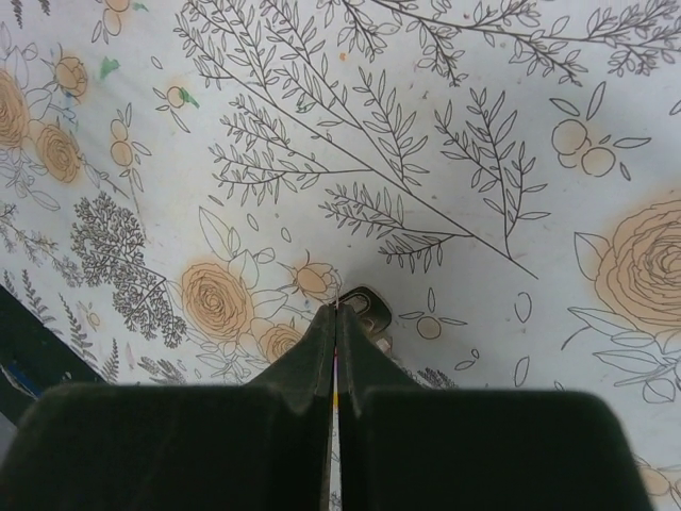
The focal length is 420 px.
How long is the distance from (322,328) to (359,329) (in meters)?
0.010

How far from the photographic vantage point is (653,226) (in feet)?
0.381

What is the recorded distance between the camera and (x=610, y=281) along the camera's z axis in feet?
0.411

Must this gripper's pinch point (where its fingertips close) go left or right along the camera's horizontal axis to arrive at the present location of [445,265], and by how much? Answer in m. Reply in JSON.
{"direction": "right", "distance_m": 0.037}

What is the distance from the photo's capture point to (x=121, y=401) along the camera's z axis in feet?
0.108

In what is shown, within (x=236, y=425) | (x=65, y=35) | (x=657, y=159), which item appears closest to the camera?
(x=236, y=425)

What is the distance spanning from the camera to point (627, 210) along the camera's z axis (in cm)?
11.8

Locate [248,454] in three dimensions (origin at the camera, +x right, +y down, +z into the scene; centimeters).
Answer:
(-0.7, 1.4, 3.1)

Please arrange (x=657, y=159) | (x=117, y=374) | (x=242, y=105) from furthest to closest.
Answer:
(x=117, y=374)
(x=242, y=105)
(x=657, y=159)

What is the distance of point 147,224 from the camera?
0.193 meters

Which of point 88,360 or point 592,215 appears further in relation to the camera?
point 88,360

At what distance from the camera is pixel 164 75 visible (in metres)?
0.162

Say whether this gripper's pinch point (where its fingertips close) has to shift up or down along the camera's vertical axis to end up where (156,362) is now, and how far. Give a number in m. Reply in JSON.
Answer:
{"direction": "down", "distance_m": 0.036}

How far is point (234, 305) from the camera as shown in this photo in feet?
0.616

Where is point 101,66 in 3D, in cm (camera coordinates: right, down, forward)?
(-10.0, -8.1, 17.3)

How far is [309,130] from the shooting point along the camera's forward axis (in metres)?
0.147

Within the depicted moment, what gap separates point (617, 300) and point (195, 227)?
160 millimetres

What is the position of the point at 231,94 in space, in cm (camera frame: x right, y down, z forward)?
(-4.0, -6.1, 15.4)

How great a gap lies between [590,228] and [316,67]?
0.099m

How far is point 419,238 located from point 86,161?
16.0 cm

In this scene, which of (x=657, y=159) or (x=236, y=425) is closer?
(x=236, y=425)

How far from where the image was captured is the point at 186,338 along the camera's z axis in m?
0.208

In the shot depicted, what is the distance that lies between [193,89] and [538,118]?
12.3 centimetres

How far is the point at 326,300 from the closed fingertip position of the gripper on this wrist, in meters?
0.019

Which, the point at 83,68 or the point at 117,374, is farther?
the point at 117,374

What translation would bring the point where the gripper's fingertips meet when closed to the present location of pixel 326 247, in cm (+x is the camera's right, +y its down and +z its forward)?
(-0.4, -2.4, 1.0)

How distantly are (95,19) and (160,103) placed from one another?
42 mm
